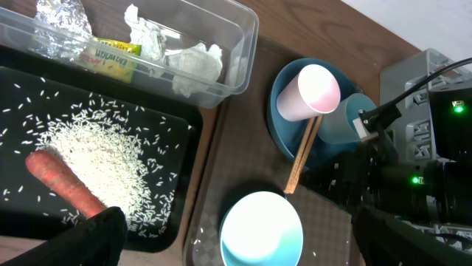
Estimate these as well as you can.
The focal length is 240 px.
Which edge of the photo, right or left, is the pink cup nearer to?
Right.
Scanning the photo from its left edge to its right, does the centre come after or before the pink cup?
Before.
